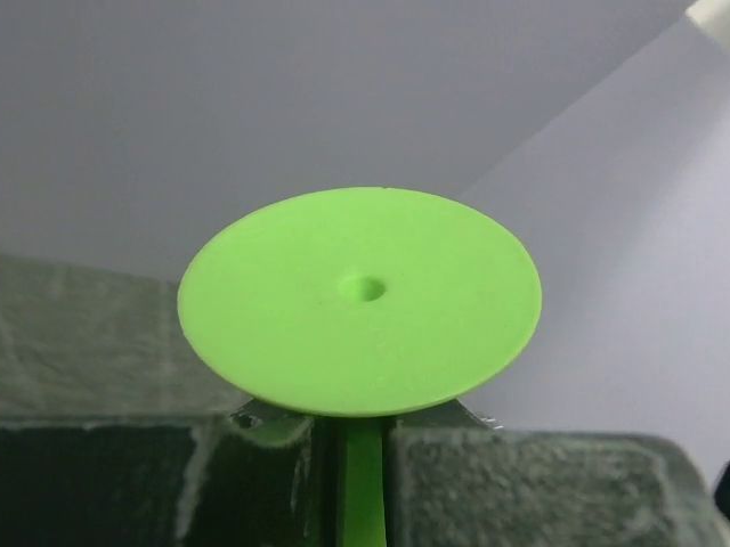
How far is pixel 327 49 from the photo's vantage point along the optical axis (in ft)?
1.86

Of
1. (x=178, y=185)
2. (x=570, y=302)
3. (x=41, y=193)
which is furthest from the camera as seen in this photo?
(x=570, y=302)

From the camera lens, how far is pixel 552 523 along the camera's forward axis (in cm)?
2.9

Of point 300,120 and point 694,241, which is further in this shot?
point 694,241

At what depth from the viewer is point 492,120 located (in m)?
0.81

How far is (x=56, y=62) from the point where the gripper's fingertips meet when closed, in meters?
0.47

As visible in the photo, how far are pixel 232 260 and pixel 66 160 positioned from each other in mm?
539

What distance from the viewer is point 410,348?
3.58 inches

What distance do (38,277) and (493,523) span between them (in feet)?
2.35

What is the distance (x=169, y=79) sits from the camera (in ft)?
1.71

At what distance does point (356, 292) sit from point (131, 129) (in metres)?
0.54

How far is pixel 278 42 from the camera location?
537 millimetres

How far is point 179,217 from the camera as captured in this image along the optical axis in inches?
27.09

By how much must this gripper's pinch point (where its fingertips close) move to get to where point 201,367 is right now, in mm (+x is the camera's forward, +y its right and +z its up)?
(578, -239, -118)

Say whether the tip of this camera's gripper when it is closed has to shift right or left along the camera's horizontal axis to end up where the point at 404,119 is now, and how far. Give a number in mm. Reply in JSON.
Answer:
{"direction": "right", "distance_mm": 55}

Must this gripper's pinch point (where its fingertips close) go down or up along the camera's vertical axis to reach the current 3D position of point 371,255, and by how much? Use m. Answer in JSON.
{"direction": "up", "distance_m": 0.022}

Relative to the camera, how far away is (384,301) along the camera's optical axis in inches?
3.95

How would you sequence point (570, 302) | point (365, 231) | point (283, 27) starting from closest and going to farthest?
point (365, 231) < point (283, 27) < point (570, 302)

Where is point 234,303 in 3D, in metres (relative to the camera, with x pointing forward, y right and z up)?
(0.100, -0.026, -0.006)

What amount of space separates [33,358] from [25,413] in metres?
0.07

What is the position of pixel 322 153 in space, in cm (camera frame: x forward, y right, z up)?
(70.3, -5.9, 17.0)

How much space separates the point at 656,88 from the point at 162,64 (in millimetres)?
761

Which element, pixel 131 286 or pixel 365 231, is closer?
pixel 365 231

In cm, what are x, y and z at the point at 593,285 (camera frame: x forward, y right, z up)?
(79.6, 38.1, -2.0)

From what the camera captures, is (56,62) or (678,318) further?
(678,318)

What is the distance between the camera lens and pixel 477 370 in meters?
0.09

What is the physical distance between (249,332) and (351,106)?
606mm
